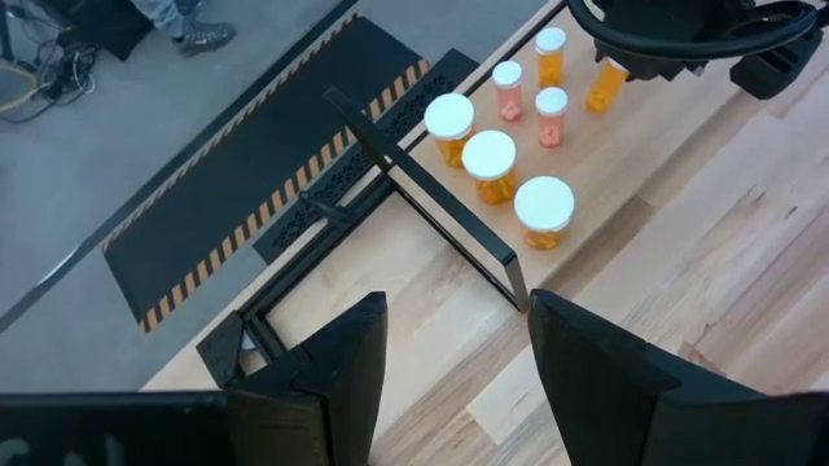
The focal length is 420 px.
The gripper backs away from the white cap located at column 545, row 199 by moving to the left.
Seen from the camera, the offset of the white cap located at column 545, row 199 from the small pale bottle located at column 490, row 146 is 4cm right, 5cm down and 3cm back.
